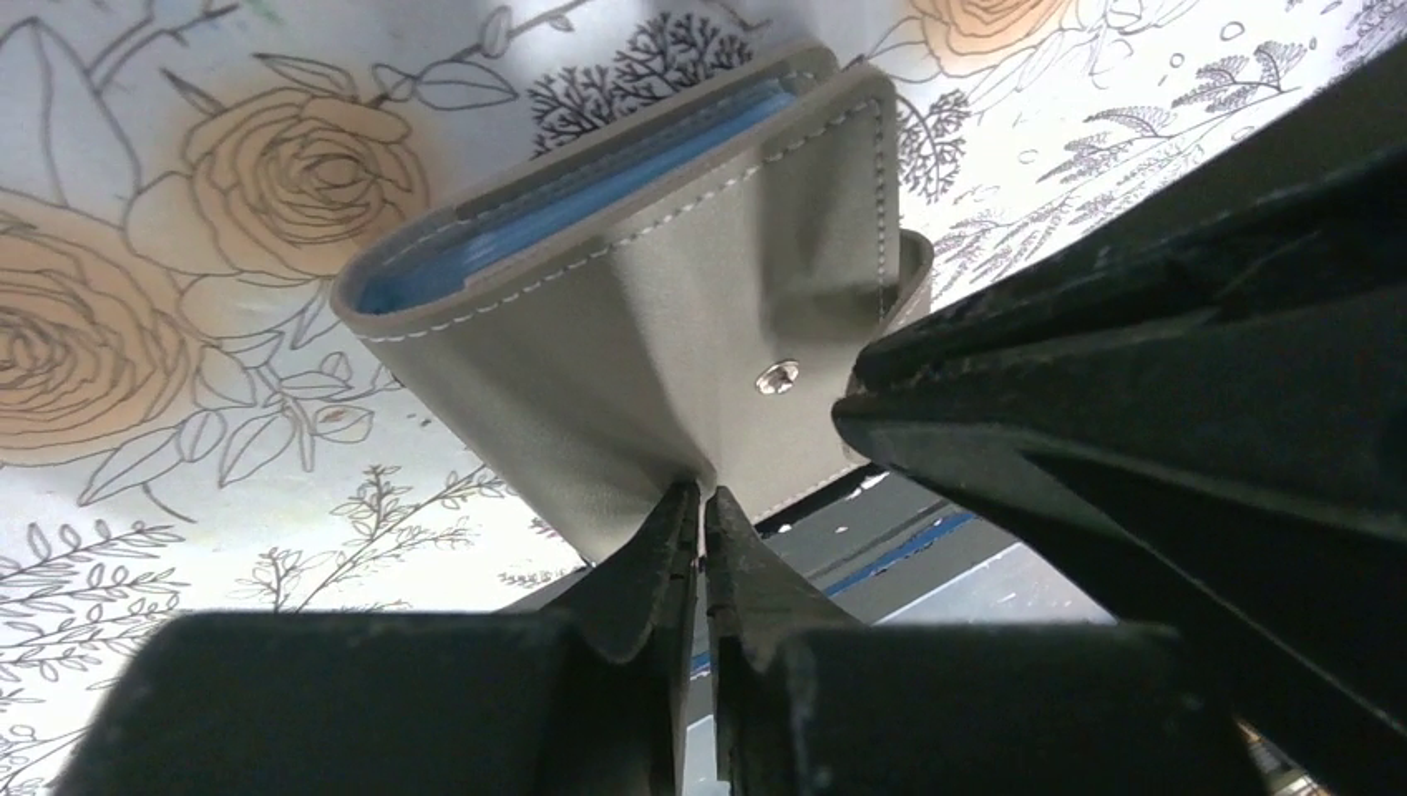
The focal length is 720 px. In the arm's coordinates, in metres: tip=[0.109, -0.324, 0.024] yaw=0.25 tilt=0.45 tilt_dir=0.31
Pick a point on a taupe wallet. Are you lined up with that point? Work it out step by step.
Taupe wallet: pixel (628, 307)
Going straight down, the gripper lands at: (667, 445)
Offset right in the picture ≈ -0.013 m
Offset up in the picture ≈ 0.060 m
Picture right, in the arm's axes = (cos(yaw), sin(yaw)) = (cos(0.25), sin(0.25)) = (0.969, 0.247)
Picture up, in the arm's axes = (-sin(yaw), cos(yaw)) = (-0.247, 0.969)
Move = offset right × picture right + offset up × picture up = -0.013 × (0.969, 0.247) + 0.060 × (-0.247, 0.969) = (-0.027, 0.055) m
Goal = tip + move = (0.109, -0.324) + (-0.027, 0.055) = (0.082, -0.269) m
Distance to move = √((-0.027)² + 0.055²) = 0.061 m
Lined up (within 0.02 m)? 0.061 ≥ 0.02, so no
